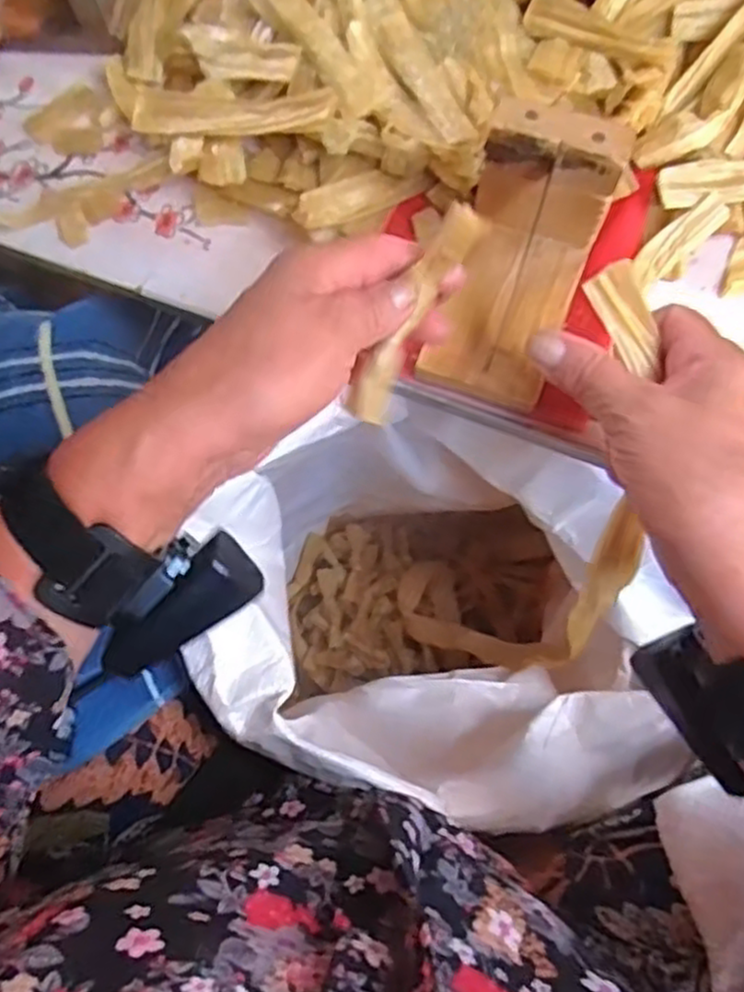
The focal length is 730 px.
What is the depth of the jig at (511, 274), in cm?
33.3
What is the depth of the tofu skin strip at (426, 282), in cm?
30.7
